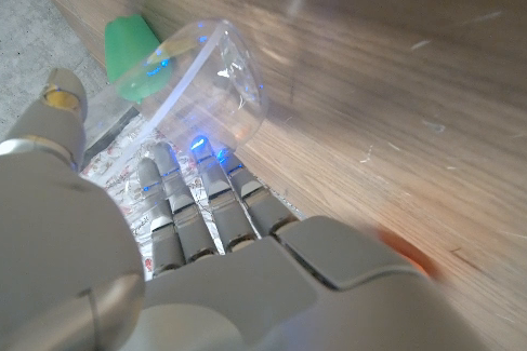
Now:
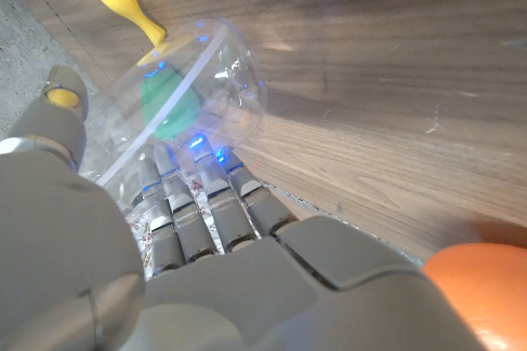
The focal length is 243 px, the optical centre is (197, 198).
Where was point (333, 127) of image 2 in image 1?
[292, 132]
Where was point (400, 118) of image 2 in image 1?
[344, 144]
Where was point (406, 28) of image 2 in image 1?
[362, 80]
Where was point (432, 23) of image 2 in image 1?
[381, 85]
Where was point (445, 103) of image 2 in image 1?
[377, 146]
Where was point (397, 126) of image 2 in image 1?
[341, 150]
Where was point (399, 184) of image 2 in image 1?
[334, 190]
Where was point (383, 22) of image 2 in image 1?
[346, 67]
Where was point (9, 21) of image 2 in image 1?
out of view
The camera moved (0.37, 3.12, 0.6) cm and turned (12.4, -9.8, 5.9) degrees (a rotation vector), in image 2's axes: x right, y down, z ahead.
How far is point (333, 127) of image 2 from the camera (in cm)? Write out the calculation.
Match in image 1: (292, 132)
Lens distortion: small, but non-square pixels can throw off triangulation
Depth ≈ 17.9 cm
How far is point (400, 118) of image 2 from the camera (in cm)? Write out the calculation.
Match in image 1: (344, 144)
Lens distortion: small, but non-square pixels can throw off triangulation
Depth ≈ 13.6 cm
